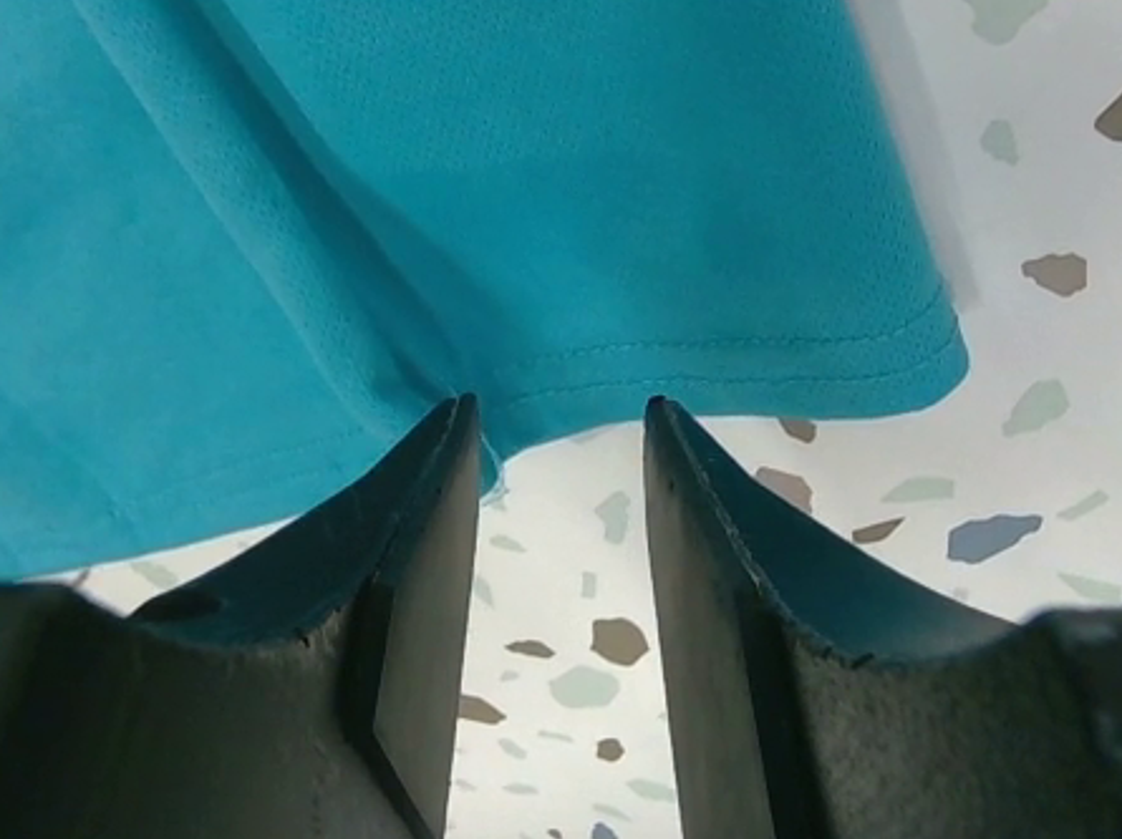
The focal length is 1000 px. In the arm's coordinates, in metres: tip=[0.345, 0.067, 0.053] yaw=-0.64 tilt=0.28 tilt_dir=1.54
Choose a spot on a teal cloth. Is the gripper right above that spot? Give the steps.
Teal cloth: at (258, 69)
Going straight down, the gripper lands at: (593, 273)
Error right in the image ~ -0.059 m
Error up in the image ~ 0.034 m
Image right, in the arm's axes = (cos(yaw), sin(yaw)) = (cos(-0.64), sin(-0.64)) = (0.802, -0.597)
Image up, in the arm's axes = (-sin(yaw), cos(yaw)) = (0.597, 0.802)
Move = error right * image right + error up * image up = -0.059 * (0.802, -0.597) + 0.034 * (0.597, 0.802) = (-0.027, 0.062) m
Target = tip + move = (0.345, 0.067) + (-0.027, 0.062) = (0.318, 0.129) m
Length of the move = sqrt((-0.027)**2 + 0.062**2) = 0.068 m
Lined up (within 0.02 m)? 0.068 >= 0.02, so no
